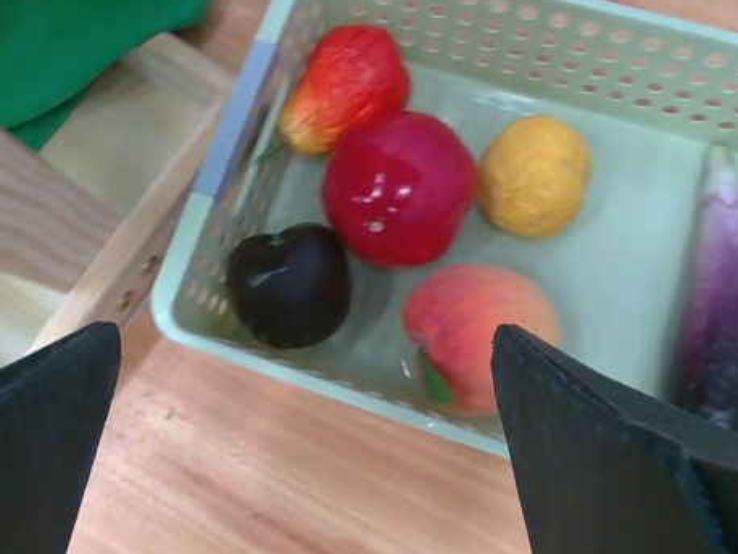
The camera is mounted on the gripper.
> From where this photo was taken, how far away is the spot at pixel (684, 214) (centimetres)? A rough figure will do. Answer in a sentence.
The estimated depth of the spot at pixel (684, 214) from the camera is 35 centimetres.
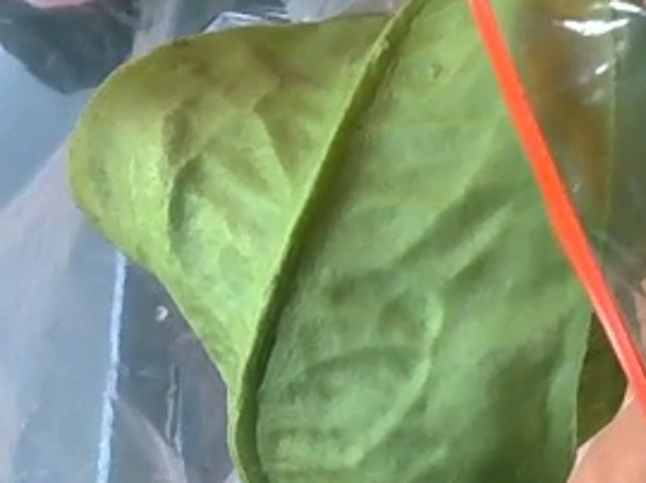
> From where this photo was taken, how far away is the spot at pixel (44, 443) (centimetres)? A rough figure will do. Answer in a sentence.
The estimated depth of the spot at pixel (44, 443) from the camera is 52 centimetres.
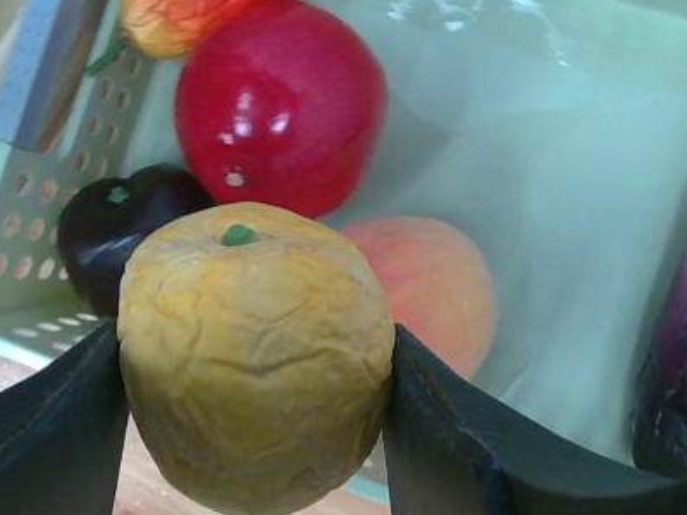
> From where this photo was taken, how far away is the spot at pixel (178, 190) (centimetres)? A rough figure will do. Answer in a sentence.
The estimated depth of the spot at pixel (178, 190) from the camera is 24 centimetres.
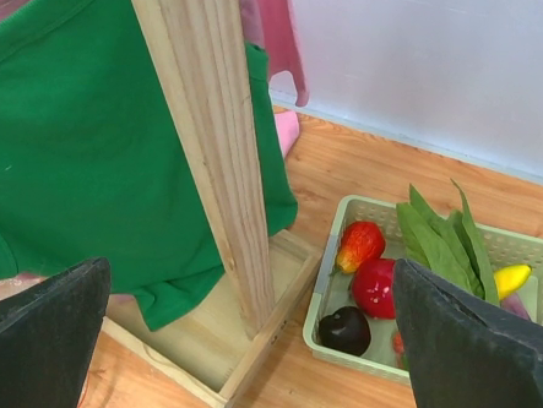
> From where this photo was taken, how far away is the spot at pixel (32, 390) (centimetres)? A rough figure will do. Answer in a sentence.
The estimated depth of the spot at pixel (32, 390) from the camera is 10 centimetres.
